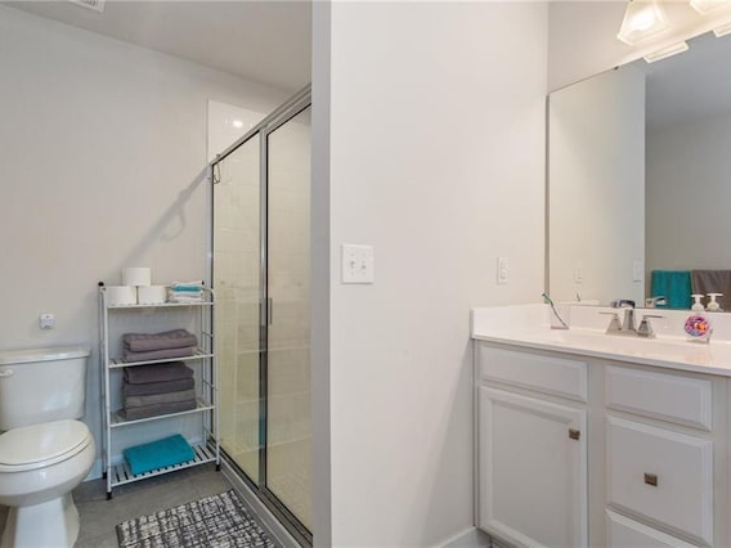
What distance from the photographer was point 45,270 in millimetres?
2068

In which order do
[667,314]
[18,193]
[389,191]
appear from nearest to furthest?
[389,191] → [667,314] → [18,193]

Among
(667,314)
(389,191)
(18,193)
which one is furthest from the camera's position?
(18,193)

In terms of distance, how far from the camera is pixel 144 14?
6.82 feet

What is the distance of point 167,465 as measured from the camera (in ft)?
7.02

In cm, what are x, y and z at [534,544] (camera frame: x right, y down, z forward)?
(57, 92, 135)

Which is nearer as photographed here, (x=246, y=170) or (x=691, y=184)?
(x=691, y=184)

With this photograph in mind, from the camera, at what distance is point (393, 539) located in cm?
130

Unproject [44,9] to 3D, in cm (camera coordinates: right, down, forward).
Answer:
(-168, -138, 202)

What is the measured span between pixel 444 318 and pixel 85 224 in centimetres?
205

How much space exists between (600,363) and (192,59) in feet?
9.14

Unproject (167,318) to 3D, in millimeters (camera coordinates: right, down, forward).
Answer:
(-1247, 280, 2448)

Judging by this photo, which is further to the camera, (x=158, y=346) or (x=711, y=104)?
(x=158, y=346)

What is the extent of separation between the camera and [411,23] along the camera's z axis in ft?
4.50

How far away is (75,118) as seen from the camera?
7.07 ft

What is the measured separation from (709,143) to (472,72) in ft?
3.02

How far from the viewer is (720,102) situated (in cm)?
149

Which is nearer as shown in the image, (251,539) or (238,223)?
(251,539)

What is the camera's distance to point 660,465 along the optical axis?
1.10 meters

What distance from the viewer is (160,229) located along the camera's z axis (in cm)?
241

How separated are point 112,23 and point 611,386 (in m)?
2.91

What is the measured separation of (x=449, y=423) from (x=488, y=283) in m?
0.58

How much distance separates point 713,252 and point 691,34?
851 mm
